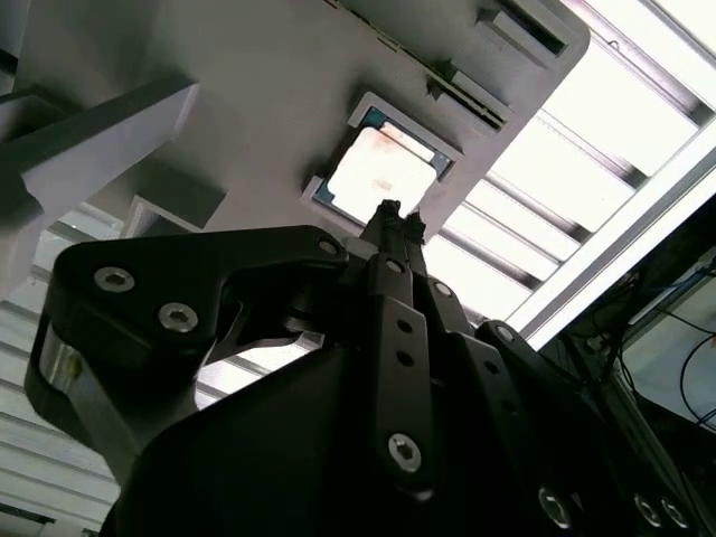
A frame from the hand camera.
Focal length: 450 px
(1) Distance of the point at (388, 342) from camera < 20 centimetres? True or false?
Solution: True.
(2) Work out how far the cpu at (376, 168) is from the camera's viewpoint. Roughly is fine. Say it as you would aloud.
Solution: Twenty-one centimetres.
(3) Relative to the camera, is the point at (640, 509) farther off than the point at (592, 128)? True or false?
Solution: False.
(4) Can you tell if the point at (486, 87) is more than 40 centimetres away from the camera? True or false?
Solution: False.
